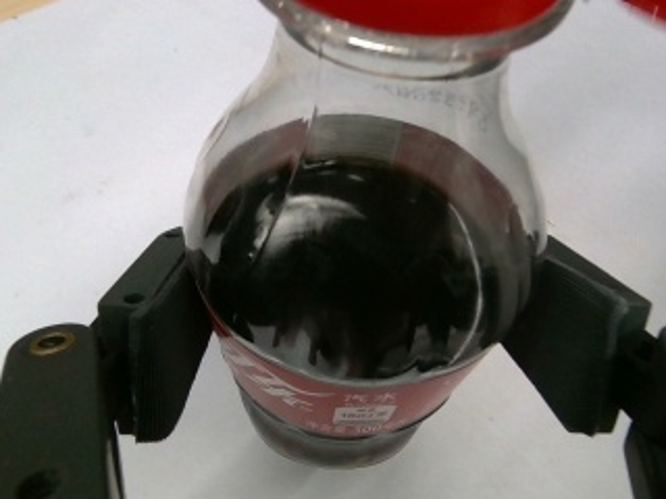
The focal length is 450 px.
Prompt: Estimate the distance from the camera to the spot at column 134, row 163.
[1] 16 cm
[2] 25 cm
Response: 2

Prompt: Give me the range from the camera to the spot at column 132, row 327.
[1] 7 cm
[2] 1 cm
[3] 2 cm
[4] 3 cm
Response: 1

Prompt: Tell me which of the spot at column 423, row 148 and the spot at column 525, row 412 sits nearer to the lens.
[1] the spot at column 525, row 412
[2] the spot at column 423, row 148
Response: 2

Prompt: the spot at column 515, row 242 vs the spot at column 105, row 82, which is further away
[1] the spot at column 105, row 82
[2] the spot at column 515, row 242
Response: 1

Prompt: The spot at column 648, row 44 is how far from the camera?
[1] 10 cm
[2] 36 cm
[3] 19 cm
[4] 70 cm
Response: 2

Prompt: The spot at column 132, row 327 is how far from the spot at column 648, row 44?
[1] 30 cm
[2] 45 cm
Response: 2

Prompt: I'm wondering how far the spot at column 134, row 163 is from the spot at column 515, row 242.
[1] 39 cm
[2] 23 cm
[3] 14 cm
[4] 66 cm
Response: 2

